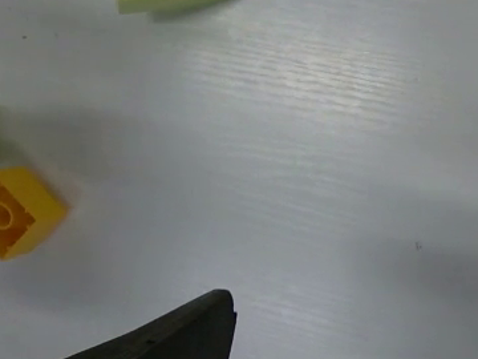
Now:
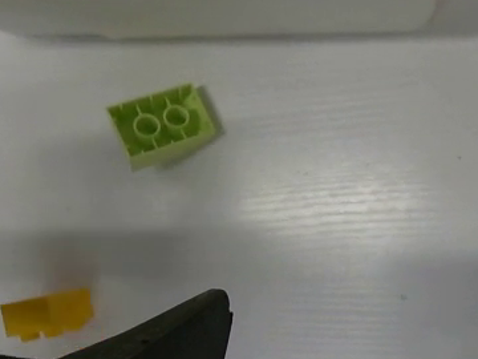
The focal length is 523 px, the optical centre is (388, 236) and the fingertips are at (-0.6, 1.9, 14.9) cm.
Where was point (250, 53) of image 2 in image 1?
out of view
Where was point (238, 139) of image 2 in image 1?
[262, 5]
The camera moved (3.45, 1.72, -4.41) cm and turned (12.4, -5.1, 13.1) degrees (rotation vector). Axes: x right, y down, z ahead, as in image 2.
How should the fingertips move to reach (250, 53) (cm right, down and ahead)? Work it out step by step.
In image 1: out of view, so can't triangulate
Depth ≈ 28.8 cm
Right of the camera = (x − centre x) × depth / focal length = (250 − 388) × 28.8 / 523 = -7.6 cm
Down from the camera = (y − centre y) × depth / focal length = (53 − 236) × 28.8 / 523 = -10.1 cm
From the fingertips = (right, down, depth) − fingertips = (-7.6, -10.1, 28.8) − (-0.6, 1.9, 14.9) = (-7.0, -12.0, 13.9) cm
Between the fingers? no
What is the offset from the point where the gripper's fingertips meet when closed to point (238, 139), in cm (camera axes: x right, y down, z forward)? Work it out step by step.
In image 1: (262, 5)
Lens distortion: small
Without the rotation = (262, 5) rotated by (-12.4, 5.1, -13.1) degrees = (284, 158)
Disparity in x = 284 − 238 = 46 px
Pixels from centre = 284 − 388 = -104 px
Depth = (focal length × move right − pixels from centre × move ahead) / disparity = (523 × 3.45 − (-104) × (-4.41)) / 46 = (1804.35 − 458.64) / 46 = 1345.71 / 46 = 29.3 cm
Right of the camera = (x − centre x) × depth / focal length = (238 − 388) × 29.3 / 523 = -8.4 cm
Down from the camera = (y − centre y) × depth / focal length = (139 − 236) × 29.3 / 523 = -5.4 cm
From the fingertips = (right, down, depth) − fingertips = (-8.4, -5.4, 29.3) − (-0.6, 1.9, 14.9) = (-7.8, -7.3, 14.4) cm
Between the fingers? no
